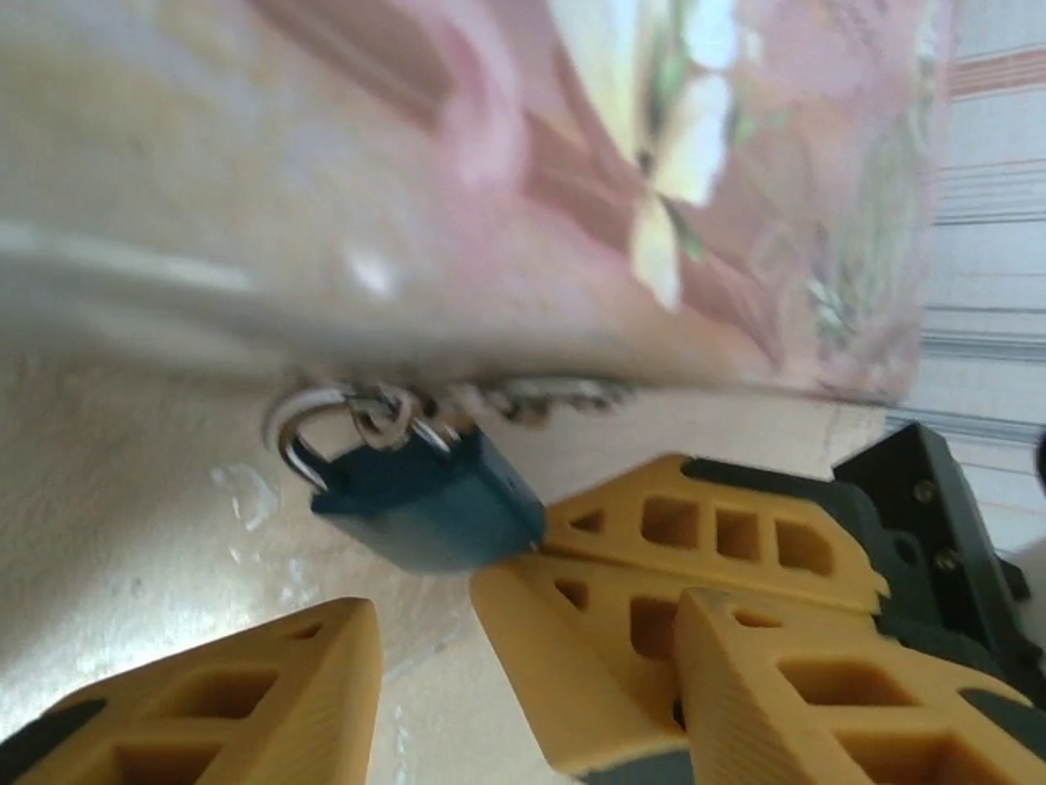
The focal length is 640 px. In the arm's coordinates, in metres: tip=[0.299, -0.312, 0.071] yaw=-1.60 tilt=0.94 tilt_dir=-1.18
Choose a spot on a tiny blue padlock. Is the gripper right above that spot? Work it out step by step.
Tiny blue padlock: pixel (437, 511)
Going straight down, the gripper lands at: (312, 537)
Offset right in the image ≈ -0.014 m (measured in the arm's xy plane; from this camera angle, the point appears right of the landing spot)
Offset up in the image ≈ 0.020 m
Image right, in the arm's axes = (cos(yaw), sin(yaw)) = (cos(-1.60), sin(-1.60)) = (-0.029, -1.000)
Image up, in the arm's axes = (-sin(yaw), cos(yaw)) = (1.000, -0.029)
Move = offset right × image right + offset up × image up = -0.014 × (-0.029, -1.000) + 0.020 × (1.000, -0.029) = (0.020, 0.013) m
Goal = tip + move = (0.299, -0.312) + (0.020, 0.013) = (0.319, -0.299) m
Length of the move = √(0.020² + 0.013²) = 0.024 m
Lined up (within 0.02 m)? 0.024 ≥ 0.02, so no
